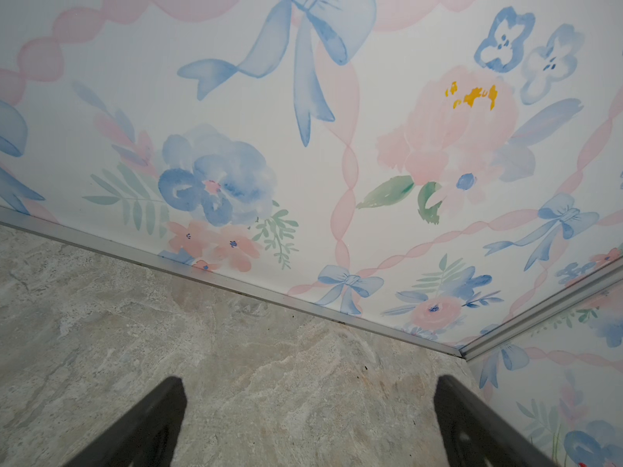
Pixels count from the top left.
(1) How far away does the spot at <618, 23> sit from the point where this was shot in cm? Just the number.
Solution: 29.9
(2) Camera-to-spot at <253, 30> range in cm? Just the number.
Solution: 26.4
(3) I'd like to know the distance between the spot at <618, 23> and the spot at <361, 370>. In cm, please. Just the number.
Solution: 55.8
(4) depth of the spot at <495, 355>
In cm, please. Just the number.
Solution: 72.2
